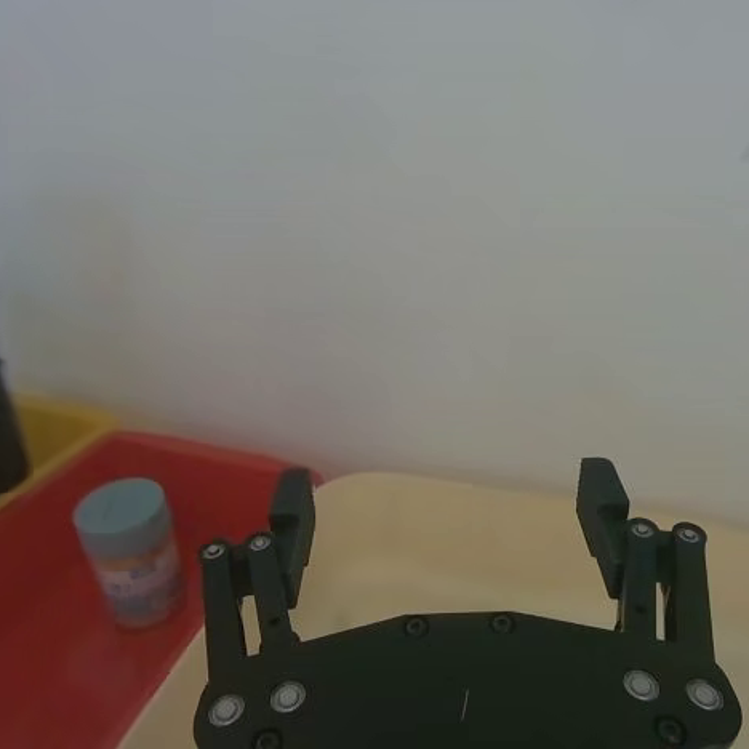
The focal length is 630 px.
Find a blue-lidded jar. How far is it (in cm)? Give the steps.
Pixel: (124, 520)
Endpoints: (110, 484), (160, 619)
Apparent size = sqrt((160 - 110)^2 + (619 - 484)^2) = 144 px
True size ≈ 8.8 cm
Distance = focal length * true size / apparent size = 630 * 8.8 / 144 = 38.5 cm
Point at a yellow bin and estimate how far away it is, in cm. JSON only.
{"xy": [60, 429], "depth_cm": 48.8}
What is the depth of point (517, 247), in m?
0.35
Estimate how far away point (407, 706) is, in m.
0.10
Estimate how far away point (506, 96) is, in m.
0.32
